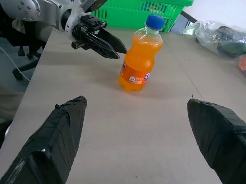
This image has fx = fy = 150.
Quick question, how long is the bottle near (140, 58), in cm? 15.6cm
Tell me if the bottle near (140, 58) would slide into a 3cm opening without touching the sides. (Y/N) N
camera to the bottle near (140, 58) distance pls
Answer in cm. 27.0cm
